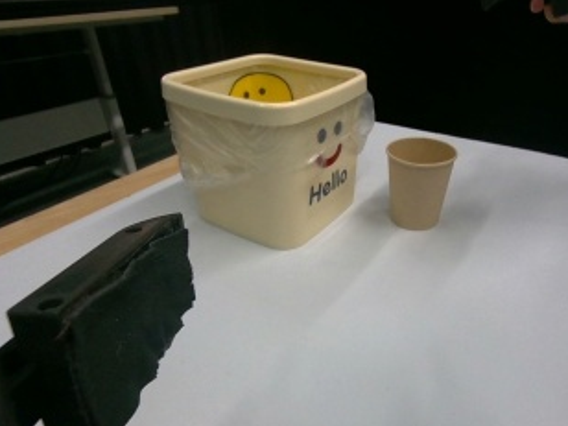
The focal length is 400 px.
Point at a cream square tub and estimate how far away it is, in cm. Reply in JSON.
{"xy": [270, 142], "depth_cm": 33.9}
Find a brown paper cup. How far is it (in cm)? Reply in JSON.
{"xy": [421, 181], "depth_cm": 39.1}
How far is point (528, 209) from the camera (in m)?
0.476
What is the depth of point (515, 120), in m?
0.888
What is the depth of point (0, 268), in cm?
36.9
